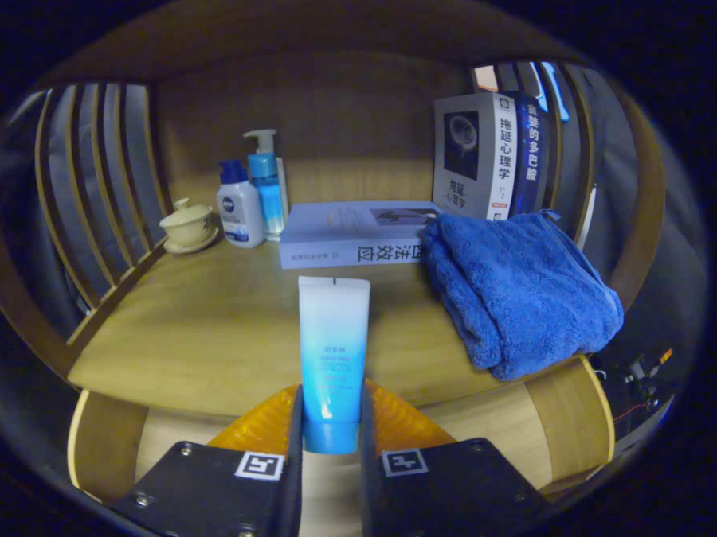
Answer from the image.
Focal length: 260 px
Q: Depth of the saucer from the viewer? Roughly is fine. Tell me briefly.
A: Depth: 33 centimeters.
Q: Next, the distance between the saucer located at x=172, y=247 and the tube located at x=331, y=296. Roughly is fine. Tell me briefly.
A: Just about 32 centimeters.
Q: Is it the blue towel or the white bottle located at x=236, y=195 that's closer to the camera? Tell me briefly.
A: The blue towel, by the look of it.
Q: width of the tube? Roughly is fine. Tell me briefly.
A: roughly 3 centimeters
